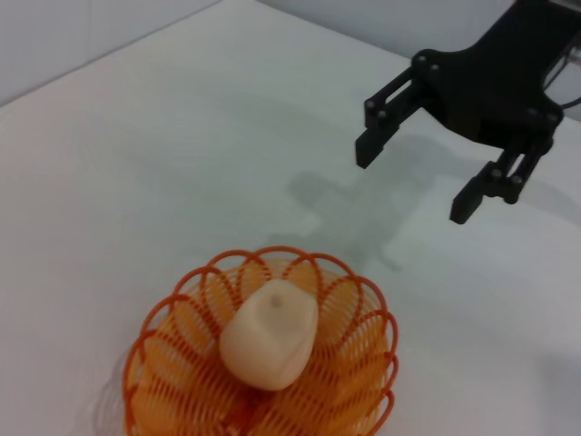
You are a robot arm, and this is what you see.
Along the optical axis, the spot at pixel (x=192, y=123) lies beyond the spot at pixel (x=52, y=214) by 5.6 inches.
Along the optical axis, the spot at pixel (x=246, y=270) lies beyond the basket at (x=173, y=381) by 2.3 inches.
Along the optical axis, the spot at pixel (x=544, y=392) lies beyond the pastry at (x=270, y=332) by 3.1 inches.
